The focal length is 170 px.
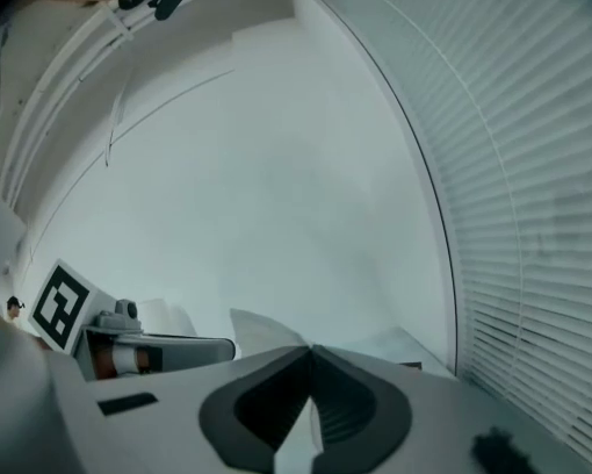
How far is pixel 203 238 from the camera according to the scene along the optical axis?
2.192 feet

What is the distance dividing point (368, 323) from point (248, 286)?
48.4cm

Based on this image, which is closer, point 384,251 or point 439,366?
point 439,366

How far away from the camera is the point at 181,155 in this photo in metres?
0.71

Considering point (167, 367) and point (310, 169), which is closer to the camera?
point (167, 367)

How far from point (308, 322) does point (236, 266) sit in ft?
1.13

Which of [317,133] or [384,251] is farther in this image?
[317,133]

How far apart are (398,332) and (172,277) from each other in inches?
37.41

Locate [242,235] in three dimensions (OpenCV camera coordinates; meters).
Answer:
(-0.204, -0.008, 0.656)

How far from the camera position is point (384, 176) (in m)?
0.50

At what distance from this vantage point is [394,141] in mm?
406

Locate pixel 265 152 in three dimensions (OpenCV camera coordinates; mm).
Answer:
(-125, -336, 675)

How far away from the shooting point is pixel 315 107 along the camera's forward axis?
2.212 feet

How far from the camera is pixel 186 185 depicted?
2.285ft

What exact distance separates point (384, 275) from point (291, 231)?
0.39m

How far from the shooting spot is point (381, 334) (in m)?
0.57

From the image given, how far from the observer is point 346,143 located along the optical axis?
653 mm

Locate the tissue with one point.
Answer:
[261, 327]
